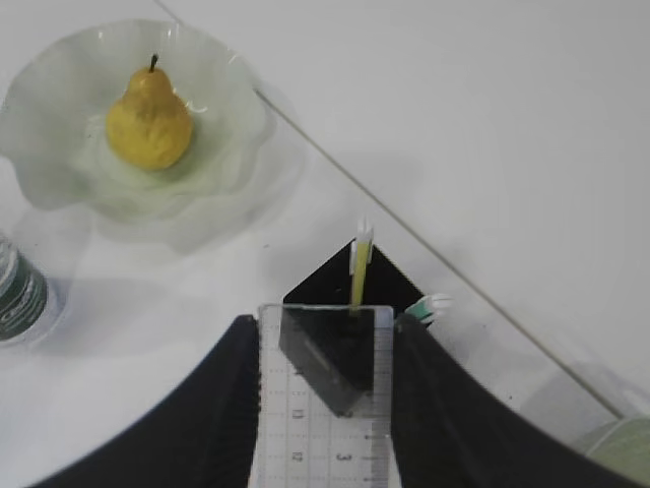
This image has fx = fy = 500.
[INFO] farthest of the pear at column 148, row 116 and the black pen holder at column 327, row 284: pear
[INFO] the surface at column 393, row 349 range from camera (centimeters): 10.7
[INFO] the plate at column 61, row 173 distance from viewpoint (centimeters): 44.1
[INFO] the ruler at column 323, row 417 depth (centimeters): 12.2
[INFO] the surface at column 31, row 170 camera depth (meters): 0.411
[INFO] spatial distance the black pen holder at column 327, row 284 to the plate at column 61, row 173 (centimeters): 26.7
